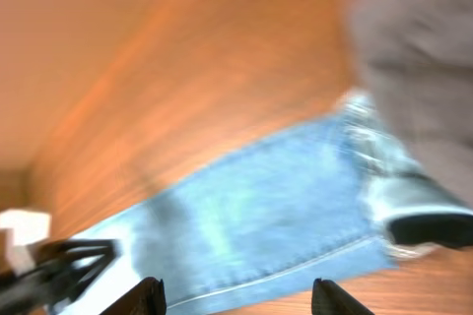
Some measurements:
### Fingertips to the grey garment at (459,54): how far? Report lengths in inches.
Roughly 6.9 in.

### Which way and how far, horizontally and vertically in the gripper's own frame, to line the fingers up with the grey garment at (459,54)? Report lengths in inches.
4.7 in to the right, 2.4 in up.

